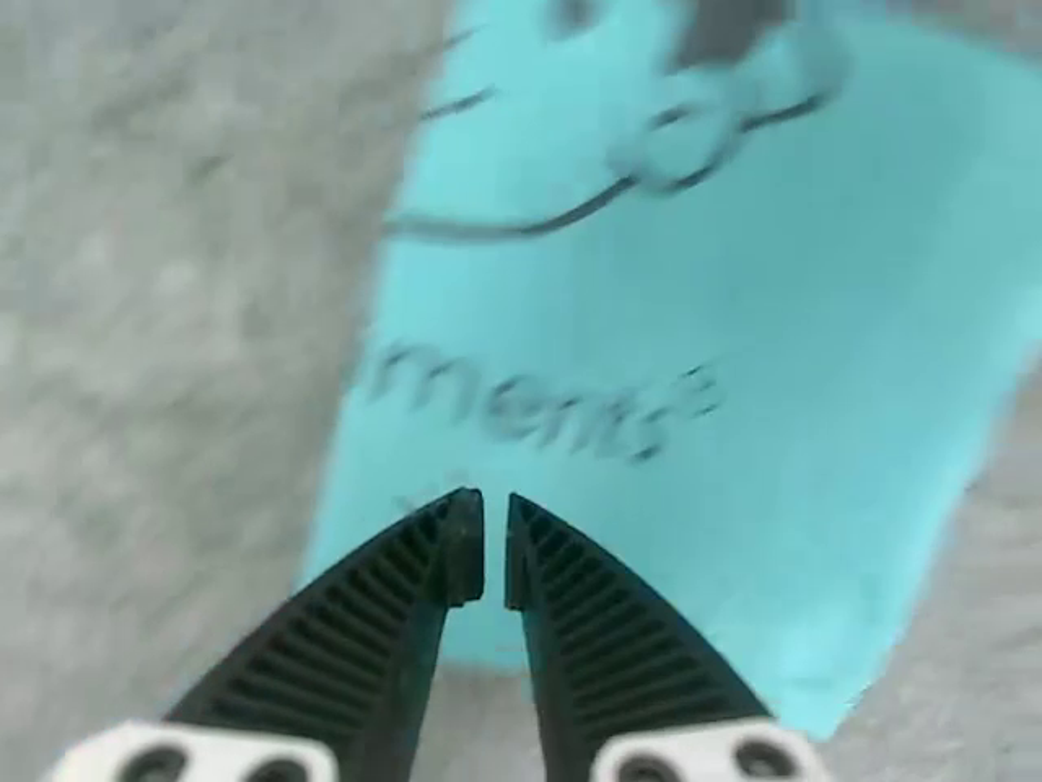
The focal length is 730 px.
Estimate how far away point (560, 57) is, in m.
0.142
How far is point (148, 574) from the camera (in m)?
0.189
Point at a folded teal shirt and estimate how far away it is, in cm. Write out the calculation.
Pixel: (735, 326)
Edges: (380, 265), (999, 417)
Span in pixels = √((999 - 380)² + (417 - 265)²) = 637 px
Real span ≈ 14.5 cm
Depth = focal length · real span / span in pixels = 730 · 14.5 / 637 = 16.6 cm
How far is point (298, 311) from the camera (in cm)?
17.3
